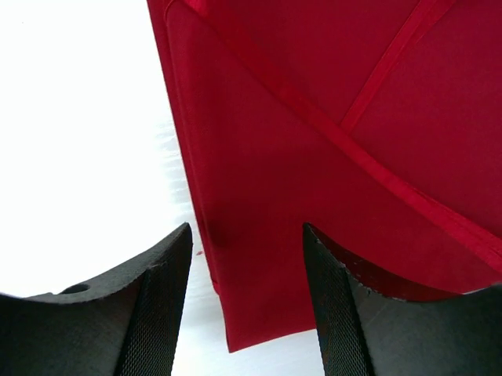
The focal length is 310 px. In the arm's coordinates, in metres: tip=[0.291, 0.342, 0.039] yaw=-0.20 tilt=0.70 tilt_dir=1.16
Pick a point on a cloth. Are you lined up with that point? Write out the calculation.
Cloth: at (346, 117)
Going straight down, the gripper lands at: (238, 217)
Error right in the picture ~ 0.062 m
Error up in the picture ~ 0.054 m
Picture right, in the arm's axes = (cos(yaw), sin(yaw)) = (cos(-0.20), sin(-0.20)) = (0.980, -0.199)
Picture up, in the arm's axes = (-sin(yaw), cos(yaw)) = (0.199, 0.980)
Move = error right * picture right + error up * picture up = 0.062 * (0.980, -0.199) + 0.054 * (0.199, 0.980) = (0.072, 0.041) m
Goal = tip + move = (0.291, 0.342) + (0.072, 0.041) = (0.363, 0.383) m
Length of the move = sqrt(0.072**2 + 0.041**2) = 0.083 m
Lined up (within 0.02 m)? 0.083 >= 0.02, so no
